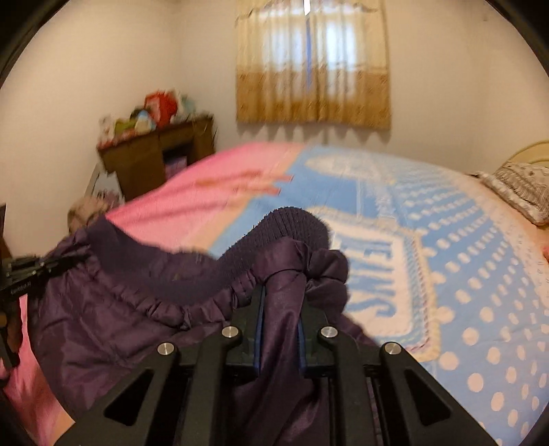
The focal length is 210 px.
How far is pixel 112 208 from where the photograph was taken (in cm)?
124.8

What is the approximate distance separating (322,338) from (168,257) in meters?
0.265

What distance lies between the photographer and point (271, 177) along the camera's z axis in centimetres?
65.6

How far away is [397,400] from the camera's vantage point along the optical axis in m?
0.039

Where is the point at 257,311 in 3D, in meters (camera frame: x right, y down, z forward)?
(-0.008, 0.032, 0.087)

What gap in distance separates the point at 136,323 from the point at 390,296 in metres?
0.317

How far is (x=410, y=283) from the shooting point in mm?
271

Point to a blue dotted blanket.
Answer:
(463, 274)

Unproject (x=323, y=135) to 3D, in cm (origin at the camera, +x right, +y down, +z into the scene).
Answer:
(40.3, -87.7, 168.1)

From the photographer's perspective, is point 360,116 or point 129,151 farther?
point 360,116

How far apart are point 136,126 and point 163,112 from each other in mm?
467

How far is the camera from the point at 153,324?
18.1cm

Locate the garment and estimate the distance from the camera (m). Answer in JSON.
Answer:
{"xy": [137, 309], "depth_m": 0.189}

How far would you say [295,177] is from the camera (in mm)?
641

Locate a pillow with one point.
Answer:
[518,188]

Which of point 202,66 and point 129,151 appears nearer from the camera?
point 129,151

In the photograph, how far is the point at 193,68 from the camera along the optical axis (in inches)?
62.96

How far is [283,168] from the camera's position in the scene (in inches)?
28.75

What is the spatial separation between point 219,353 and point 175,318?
0.155m

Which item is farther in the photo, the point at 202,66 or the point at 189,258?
the point at 202,66
